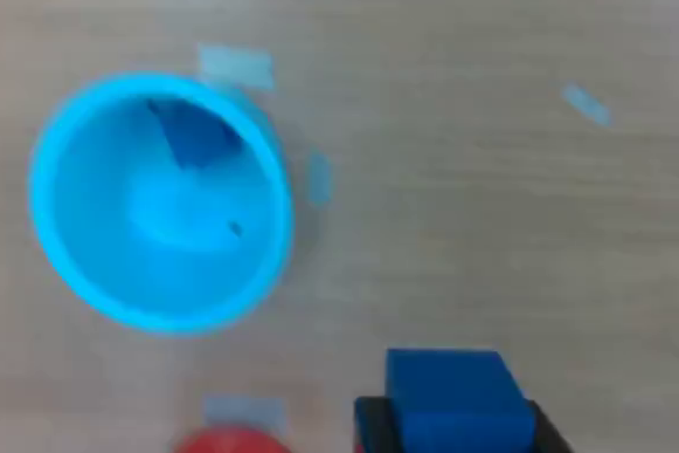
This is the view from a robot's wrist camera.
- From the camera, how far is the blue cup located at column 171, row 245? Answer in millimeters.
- Its depth is about 345 mm.
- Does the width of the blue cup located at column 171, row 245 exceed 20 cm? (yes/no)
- No
